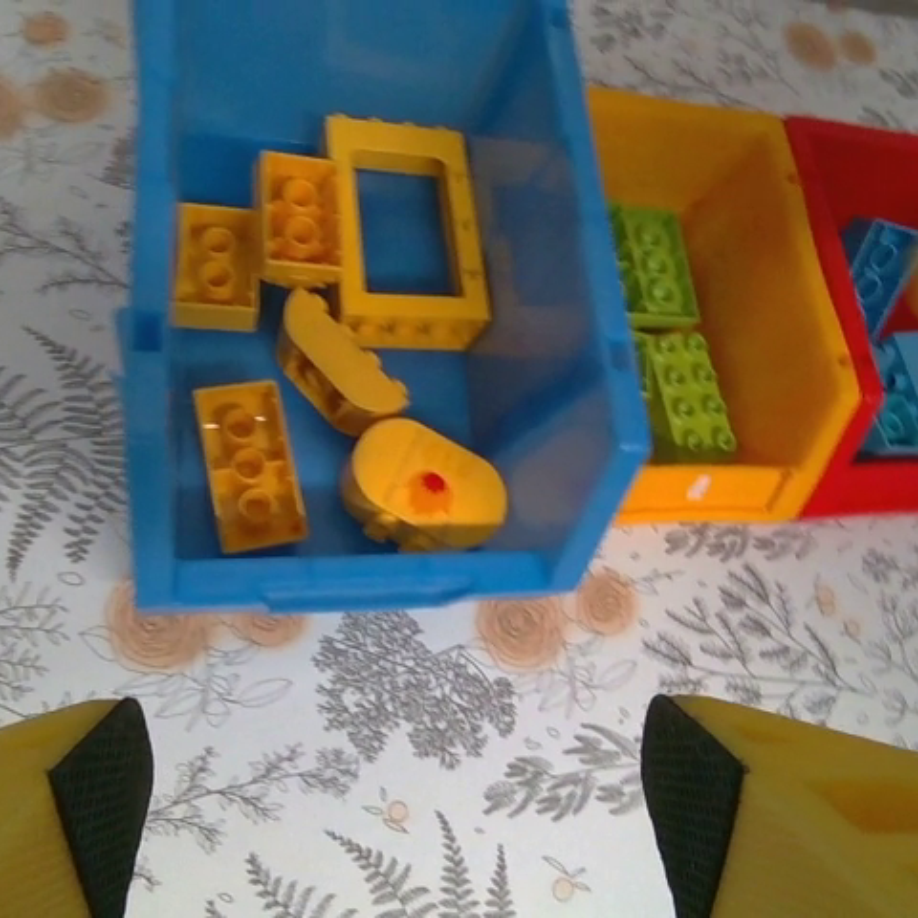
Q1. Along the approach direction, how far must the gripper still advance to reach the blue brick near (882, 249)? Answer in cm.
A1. About 31.0 centimetres.

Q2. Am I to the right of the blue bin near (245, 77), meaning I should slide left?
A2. Yes

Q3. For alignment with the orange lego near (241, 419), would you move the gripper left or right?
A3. For the orange lego near (241, 419), it's left.

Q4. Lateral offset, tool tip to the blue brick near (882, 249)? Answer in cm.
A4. 24.8 centimetres right, more or less.

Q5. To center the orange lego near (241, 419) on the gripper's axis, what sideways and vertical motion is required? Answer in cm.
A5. The gripper should go 5.6 centimetres left and 4.0 centimetres down.

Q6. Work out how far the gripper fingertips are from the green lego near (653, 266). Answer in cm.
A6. 33.4 centimetres.

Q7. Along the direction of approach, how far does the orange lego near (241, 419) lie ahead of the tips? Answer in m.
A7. Estimated 0.197 metres.

